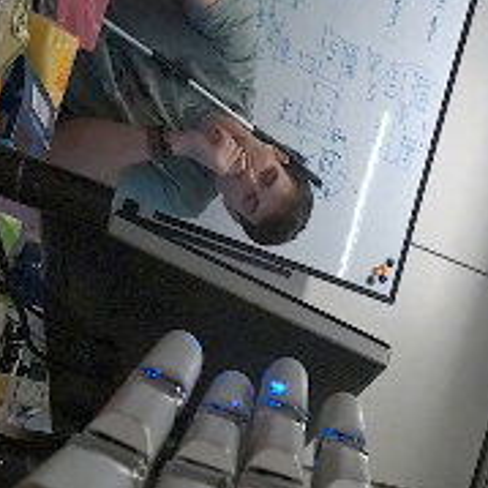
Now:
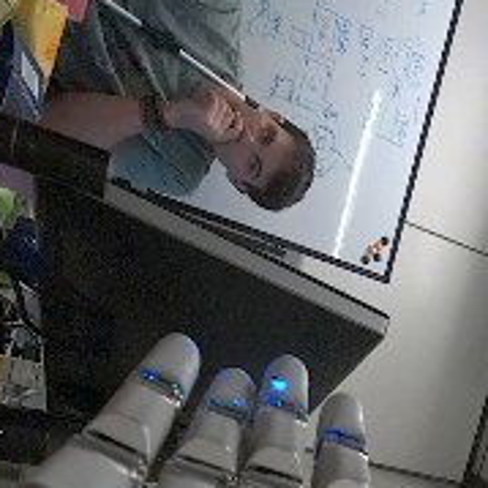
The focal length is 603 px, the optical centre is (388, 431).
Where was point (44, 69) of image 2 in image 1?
[55, 98]
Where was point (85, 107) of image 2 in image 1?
[94, 135]
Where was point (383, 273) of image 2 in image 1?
[388, 294]
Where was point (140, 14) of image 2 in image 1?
[151, 44]
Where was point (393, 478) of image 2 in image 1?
out of view
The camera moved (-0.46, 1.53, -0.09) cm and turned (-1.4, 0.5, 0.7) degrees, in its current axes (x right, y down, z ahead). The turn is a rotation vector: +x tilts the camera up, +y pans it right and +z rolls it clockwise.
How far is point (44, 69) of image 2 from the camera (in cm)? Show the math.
Same point in image 1: (55, 98)
Lens distortion: small, but non-square pixels can throw off triangulation
Depth ≈ 78.5 cm
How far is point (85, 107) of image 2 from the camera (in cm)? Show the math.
Same point in image 1: (94, 135)
Lens distortion: small, but non-square pixels can throw off triangulation
Depth ≈ 120.5 cm
